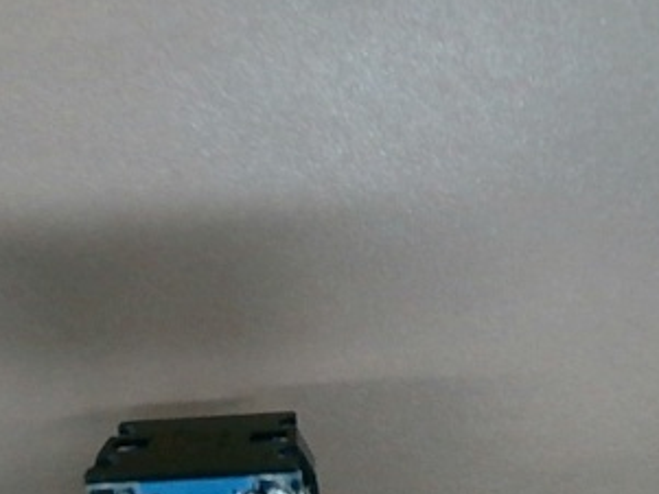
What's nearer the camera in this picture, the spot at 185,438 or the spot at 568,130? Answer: The spot at 185,438.
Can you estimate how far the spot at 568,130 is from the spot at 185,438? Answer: Around 0.094 metres.
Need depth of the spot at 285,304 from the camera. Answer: Around 0.166 metres.
